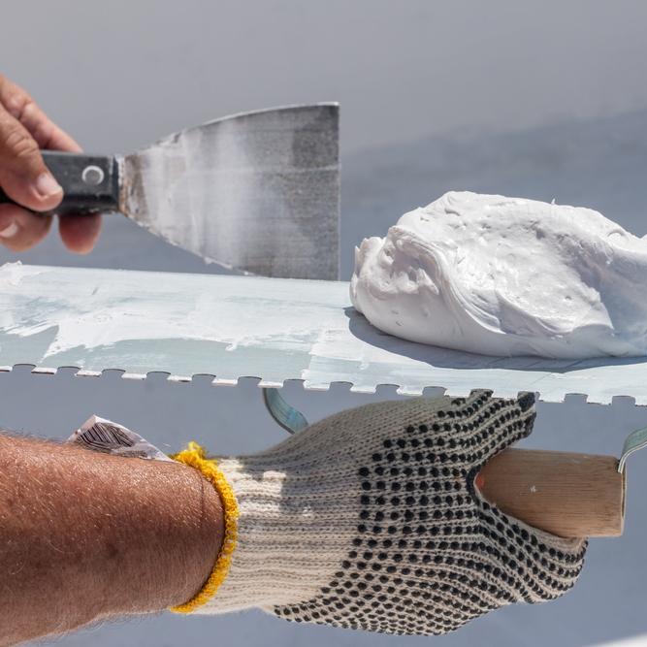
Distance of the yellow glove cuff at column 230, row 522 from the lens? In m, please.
That's 0.717 m.
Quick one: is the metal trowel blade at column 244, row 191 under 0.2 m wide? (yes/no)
Yes
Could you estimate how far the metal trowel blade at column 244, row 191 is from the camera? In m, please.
The metal trowel blade at column 244, row 191 sits about 0.972 m away.
